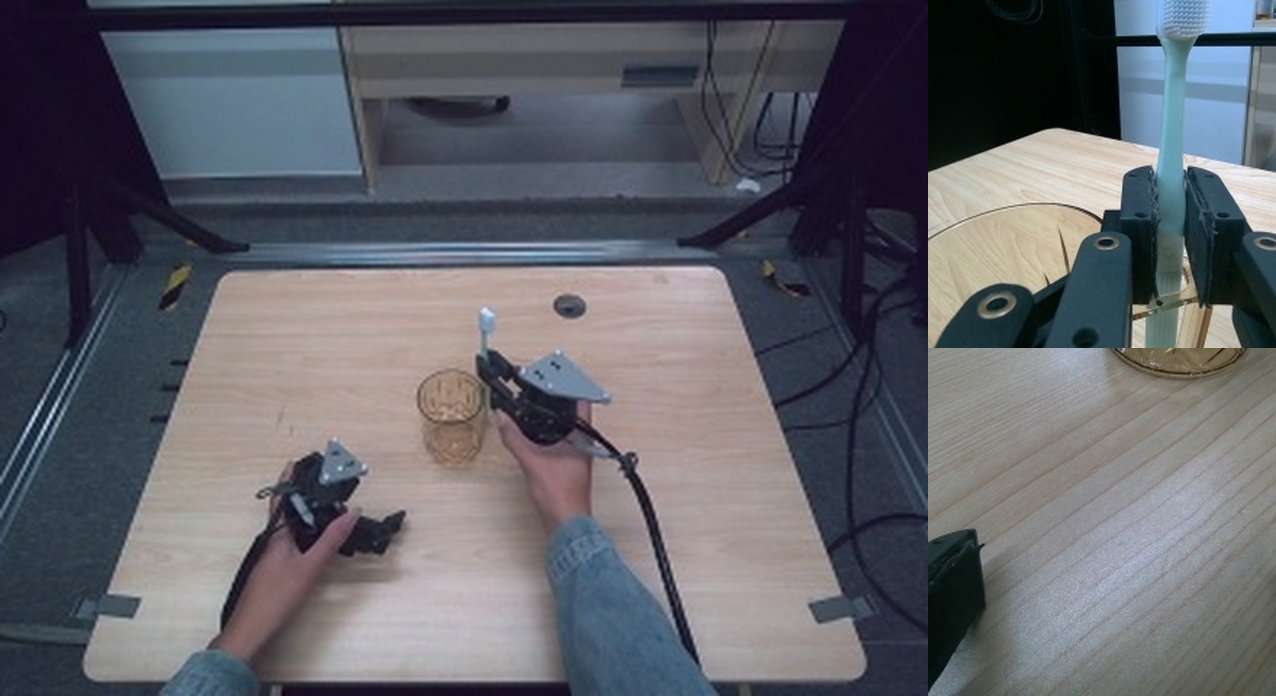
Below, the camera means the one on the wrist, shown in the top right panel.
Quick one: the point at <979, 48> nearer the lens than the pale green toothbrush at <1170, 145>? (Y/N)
N.

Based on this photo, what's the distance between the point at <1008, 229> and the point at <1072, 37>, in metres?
1.399 metres.

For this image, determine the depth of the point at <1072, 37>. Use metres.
1.394 metres.

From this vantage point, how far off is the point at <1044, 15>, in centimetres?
142.0 centimetres.

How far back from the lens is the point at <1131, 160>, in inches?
16.7 inches.

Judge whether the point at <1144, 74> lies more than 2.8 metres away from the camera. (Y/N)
N.

